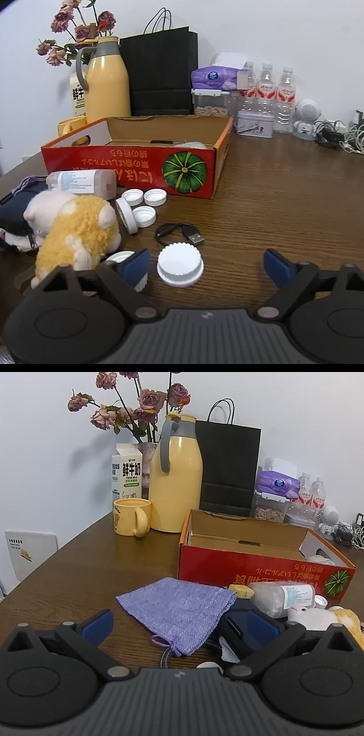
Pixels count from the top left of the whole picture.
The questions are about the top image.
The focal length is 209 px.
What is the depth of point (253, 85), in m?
0.56
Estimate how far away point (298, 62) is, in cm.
52.2
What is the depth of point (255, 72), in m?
0.57
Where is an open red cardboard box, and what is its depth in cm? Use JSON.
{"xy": [139, 165], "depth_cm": 26.6}
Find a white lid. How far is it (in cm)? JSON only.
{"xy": [180, 264], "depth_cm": 16.9}
